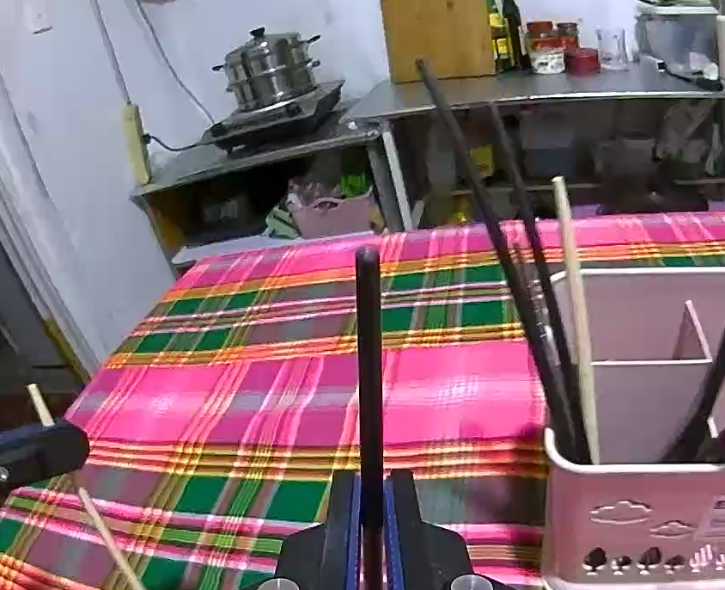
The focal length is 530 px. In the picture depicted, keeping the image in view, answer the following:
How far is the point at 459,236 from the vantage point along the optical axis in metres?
0.615

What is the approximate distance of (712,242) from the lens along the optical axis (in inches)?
19.20

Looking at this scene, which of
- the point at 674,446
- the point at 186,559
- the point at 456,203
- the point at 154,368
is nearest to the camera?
the point at 674,446

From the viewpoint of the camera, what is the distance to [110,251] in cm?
136.2

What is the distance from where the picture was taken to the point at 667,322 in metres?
0.236

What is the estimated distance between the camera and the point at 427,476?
330mm

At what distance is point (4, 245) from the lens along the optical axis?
1.248 metres

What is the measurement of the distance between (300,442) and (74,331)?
1.233 m

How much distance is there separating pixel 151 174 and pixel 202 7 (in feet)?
2.084

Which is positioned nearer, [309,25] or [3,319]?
[309,25]

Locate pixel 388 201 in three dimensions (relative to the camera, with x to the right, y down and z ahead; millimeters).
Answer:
(66, -237, 1331)

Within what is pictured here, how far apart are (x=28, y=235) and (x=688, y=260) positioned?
4.560ft

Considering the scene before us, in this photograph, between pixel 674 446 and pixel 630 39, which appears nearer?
pixel 674 446

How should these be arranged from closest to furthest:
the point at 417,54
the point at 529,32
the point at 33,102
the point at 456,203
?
the point at 33,102, the point at 529,32, the point at 417,54, the point at 456,203

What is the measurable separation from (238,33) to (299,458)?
1632mm

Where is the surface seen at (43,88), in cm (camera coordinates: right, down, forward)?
(-81.3, -55.7, 111.2)

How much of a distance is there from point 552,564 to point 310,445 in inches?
7.88

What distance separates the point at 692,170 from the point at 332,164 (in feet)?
3.444

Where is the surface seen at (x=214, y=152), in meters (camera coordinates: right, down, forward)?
(-0.427, -0.420, 1.463)

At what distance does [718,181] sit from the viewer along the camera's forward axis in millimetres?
1289

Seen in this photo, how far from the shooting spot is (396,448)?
1.173 ft

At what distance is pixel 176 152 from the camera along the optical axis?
1609mm

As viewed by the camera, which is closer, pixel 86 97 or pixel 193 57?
pixel 86 97
